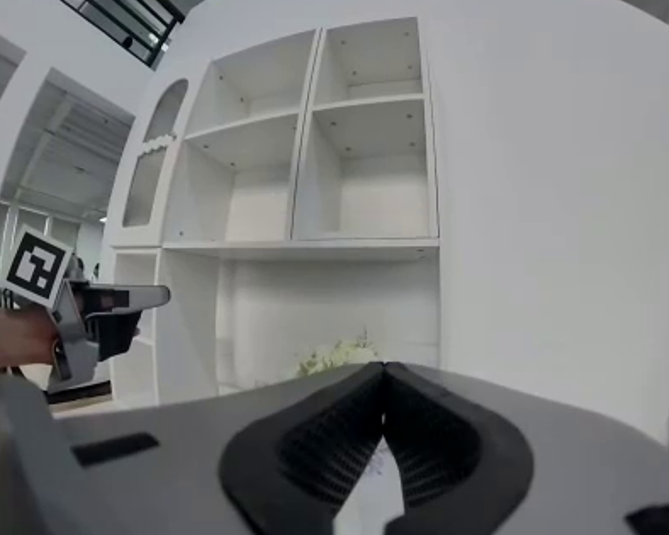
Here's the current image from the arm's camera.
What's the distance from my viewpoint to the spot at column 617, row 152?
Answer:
17 in.
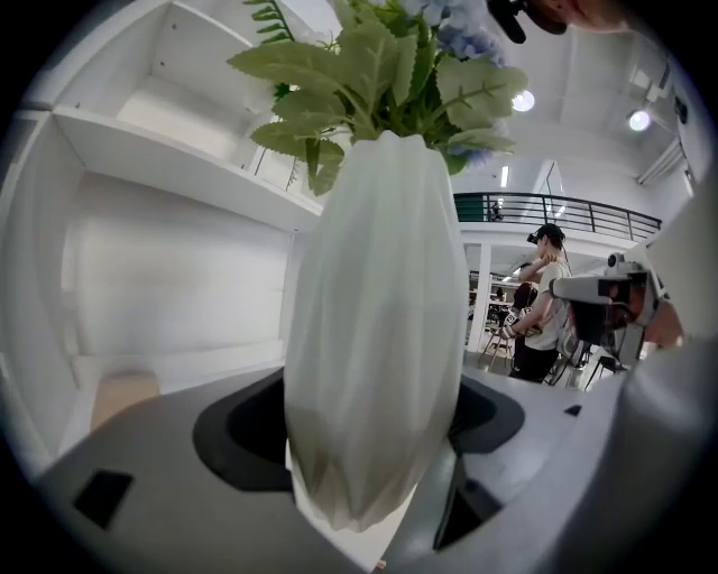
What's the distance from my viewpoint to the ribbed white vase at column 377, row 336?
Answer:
3 in.
